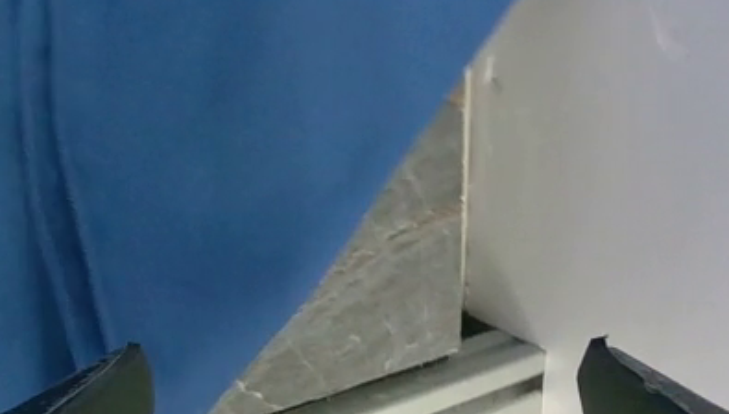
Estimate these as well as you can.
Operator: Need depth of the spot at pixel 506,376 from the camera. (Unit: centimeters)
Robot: 32.8 cm
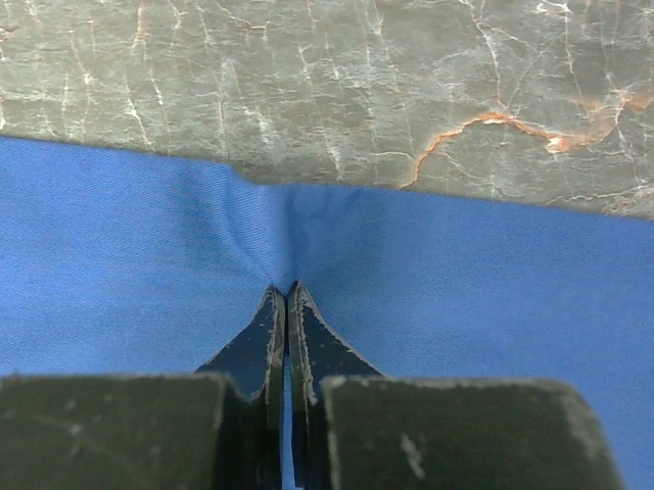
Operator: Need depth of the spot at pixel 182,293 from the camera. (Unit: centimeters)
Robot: 14.7 cm
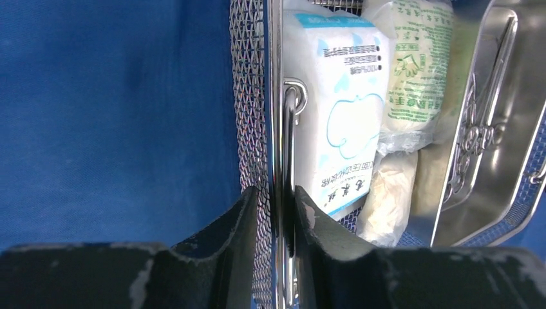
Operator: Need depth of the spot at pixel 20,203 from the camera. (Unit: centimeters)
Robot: 13.4 cm
